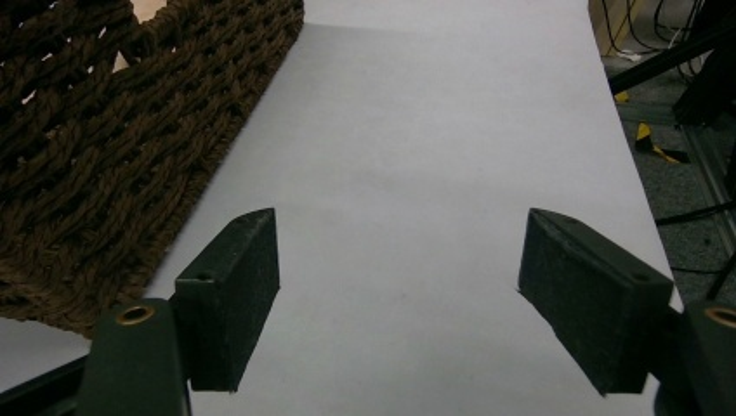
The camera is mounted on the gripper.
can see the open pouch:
no
